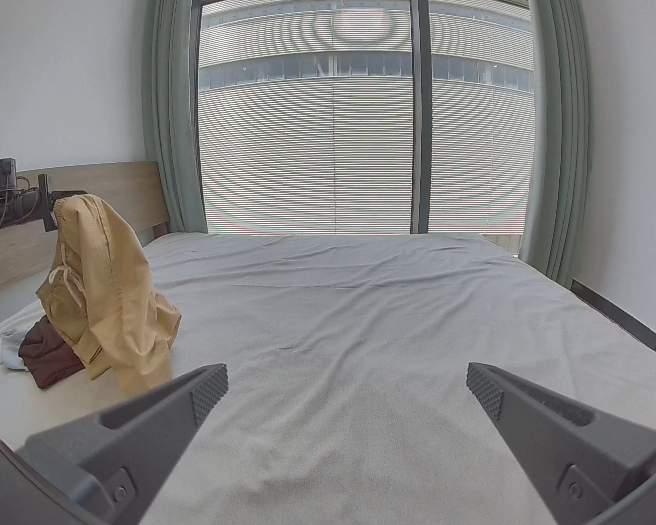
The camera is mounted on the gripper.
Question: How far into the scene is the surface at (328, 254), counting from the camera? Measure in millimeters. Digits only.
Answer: 1157

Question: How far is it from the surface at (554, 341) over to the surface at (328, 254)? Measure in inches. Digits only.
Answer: 35.4

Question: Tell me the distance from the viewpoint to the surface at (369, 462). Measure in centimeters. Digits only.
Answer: 31.0

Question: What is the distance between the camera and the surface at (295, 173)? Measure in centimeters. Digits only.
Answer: 152.7

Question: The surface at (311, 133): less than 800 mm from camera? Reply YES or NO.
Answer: NO.

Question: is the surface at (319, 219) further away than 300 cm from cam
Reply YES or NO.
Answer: NO.

